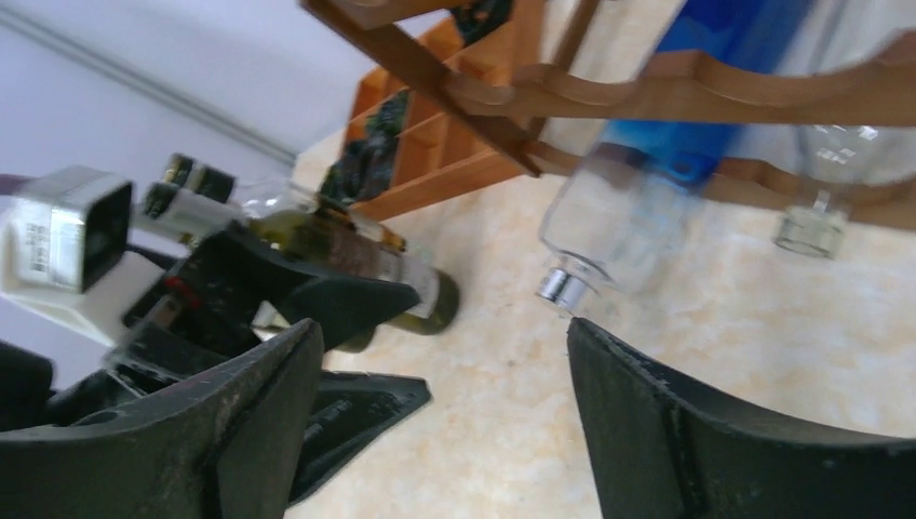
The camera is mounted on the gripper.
Input: Where would the wine bottle seen at (192, 175) land, top or bottom, once the image is given a quarter-turn counterclockwise?
Output: bottom
Input: If the left and right halves of the photo were swapped, would the part of the rack seen at (688, 87) end up in the right half?
Output: no
Input: If the wine bottle seen at (192, 175) were slid right in the camera's view with the gripper held still, would the two get closer?
Output: yes
